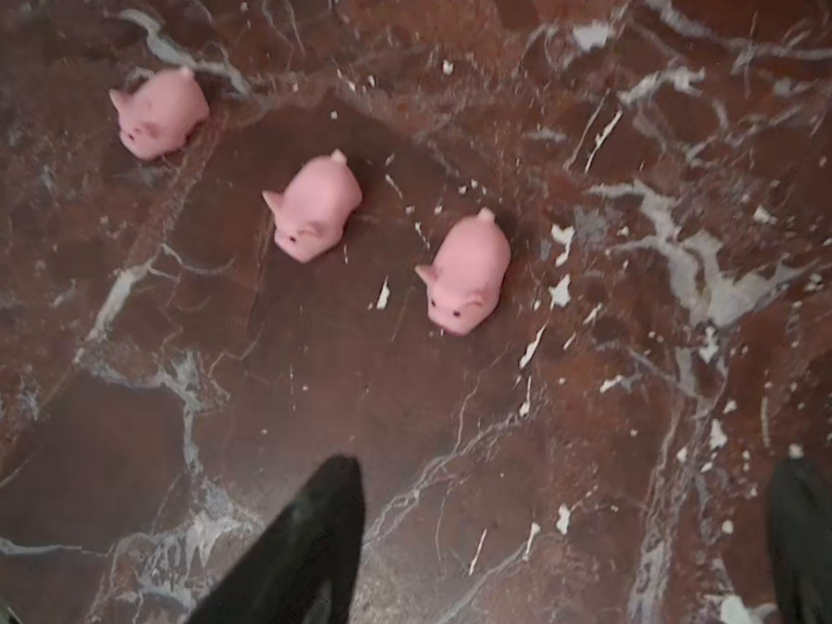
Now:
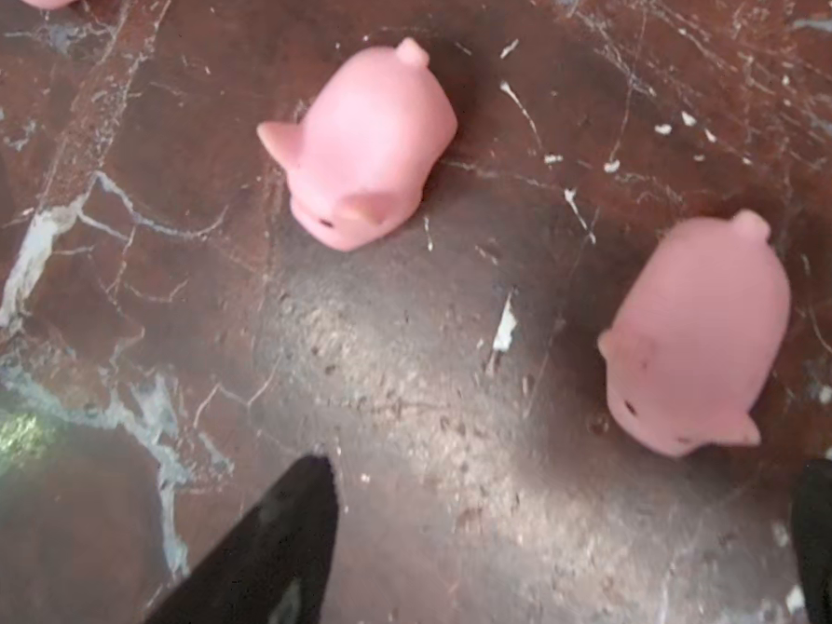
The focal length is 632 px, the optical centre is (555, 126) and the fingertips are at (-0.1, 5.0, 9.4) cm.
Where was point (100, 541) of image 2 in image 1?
[142, 456]
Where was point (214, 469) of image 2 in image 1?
[218, 399]
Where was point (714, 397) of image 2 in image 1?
[468, 288]
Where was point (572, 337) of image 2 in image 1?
[417, 295]
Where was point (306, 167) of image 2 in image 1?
[284, 211]
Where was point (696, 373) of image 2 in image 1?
[459, 278]
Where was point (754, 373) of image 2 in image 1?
[487, 278]
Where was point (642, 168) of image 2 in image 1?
[452, 208]
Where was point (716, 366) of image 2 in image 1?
[468, 273]
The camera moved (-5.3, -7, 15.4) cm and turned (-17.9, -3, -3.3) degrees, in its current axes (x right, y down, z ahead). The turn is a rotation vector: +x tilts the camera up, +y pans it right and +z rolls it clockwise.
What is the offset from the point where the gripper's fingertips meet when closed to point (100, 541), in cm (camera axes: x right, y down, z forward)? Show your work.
Same point in image 1: (142, 456)
Lens distortion: small
Without the rotation = (142, 456) rotated by (17.9, 3, 3.3) degrees = (213, 208)
Shift in y = 208 - 541 = -333 px
Pixels from centre = 208 - 126 = 82 px
Depth = (focal length * move down - pixels from centre * move ahead) / shift = (632 * (-7) - 82 * 15.4) / (-333) = (-4424 - 1262.8) / (-333) = -5686.8 / (-333) = 17.1 cm
Right of the camera ~ -12.4 cm
Down from the camera ~ 10.5 cm
Offset = (right, down, depth) - fingertips = (-12.4, 10.5, 17.1) - (-0.1, 5.0, 9.4) = (-12.3, 5.5, 7.7) cm
Would closing now pinch that exact spot? no
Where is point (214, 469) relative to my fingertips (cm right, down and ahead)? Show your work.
Same point in image 1: (218, 399)
Lens distortion: small
Without the rotation = (218, 399) rotated by (17.9, 3, 3.3) degrees = (274, 166)
Shift in y = 166 - 469 = -303 px
Pixels from centre = 166 - 126 = 40 px
Depth = (focal length * move down - pixels from centre * move ahead) / shift = (632 * (-7) - 40 * 15.4) / (-303) = (-4424 - 616) / (-303) = -5040 / (-303) = 16.6 cm
Right of the camera ~ -9.0 cm
Down from the camera ~ 8.4 cm
Offset = (right, down, depth) - fingertips = (-9.0, 8.4, 16.6) - (-0.1, 5.0, 9.4) = (-8.9, 3.4, 7.2) cm
Would closing now pinch that exact spot? no
